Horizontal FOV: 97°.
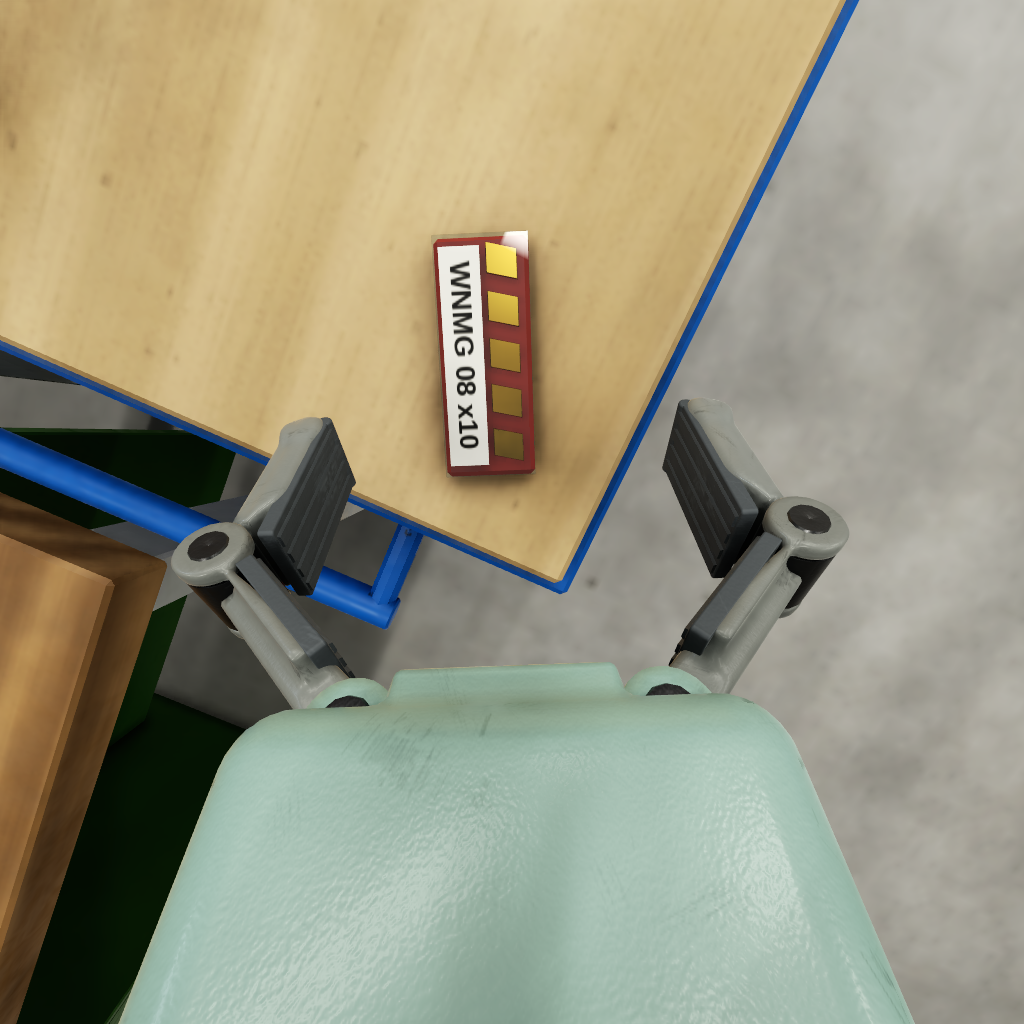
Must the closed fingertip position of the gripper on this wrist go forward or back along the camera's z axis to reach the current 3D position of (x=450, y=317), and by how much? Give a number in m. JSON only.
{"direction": "forward", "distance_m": 0.056}

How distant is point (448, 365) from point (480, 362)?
0.045 feet

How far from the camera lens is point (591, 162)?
193 millimetres

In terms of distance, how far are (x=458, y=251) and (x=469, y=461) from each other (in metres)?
0.086

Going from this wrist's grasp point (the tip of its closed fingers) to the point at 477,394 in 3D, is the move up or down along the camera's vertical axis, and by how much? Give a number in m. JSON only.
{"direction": "up", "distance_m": 0.030}

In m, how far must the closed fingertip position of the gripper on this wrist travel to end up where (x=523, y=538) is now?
0.093

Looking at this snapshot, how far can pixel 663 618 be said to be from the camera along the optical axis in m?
1.264

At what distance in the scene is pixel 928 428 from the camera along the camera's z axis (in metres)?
1.169

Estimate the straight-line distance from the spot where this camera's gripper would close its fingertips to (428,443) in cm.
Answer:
8.9

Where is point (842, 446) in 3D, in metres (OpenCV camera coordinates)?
(0.863, -0.171, 1.179)

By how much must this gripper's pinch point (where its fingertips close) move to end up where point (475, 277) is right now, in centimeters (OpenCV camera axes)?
(-1.3, -7.6, 5.3)

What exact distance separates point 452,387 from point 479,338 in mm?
23

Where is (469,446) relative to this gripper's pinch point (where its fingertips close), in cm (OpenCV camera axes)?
(-1.7, -0.8, 6.5)

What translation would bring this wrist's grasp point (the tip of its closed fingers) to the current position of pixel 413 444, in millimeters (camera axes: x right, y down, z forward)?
(-45, -11, 80)

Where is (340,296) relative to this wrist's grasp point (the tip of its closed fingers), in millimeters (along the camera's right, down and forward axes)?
(-76, -76, 69)

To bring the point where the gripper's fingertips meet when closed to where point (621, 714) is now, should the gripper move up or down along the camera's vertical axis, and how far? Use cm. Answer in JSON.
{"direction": "down", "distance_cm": 4.5}

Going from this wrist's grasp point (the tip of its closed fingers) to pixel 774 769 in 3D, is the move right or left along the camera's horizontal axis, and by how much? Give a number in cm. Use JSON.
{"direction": "right", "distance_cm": 3.0}

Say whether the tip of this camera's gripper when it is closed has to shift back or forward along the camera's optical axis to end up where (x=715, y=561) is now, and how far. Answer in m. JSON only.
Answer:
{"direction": "back", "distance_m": 0.026}

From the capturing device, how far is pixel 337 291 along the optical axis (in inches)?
8.00

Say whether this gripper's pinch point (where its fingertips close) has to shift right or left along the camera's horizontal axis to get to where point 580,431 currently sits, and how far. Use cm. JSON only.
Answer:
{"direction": "right", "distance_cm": 3.4}
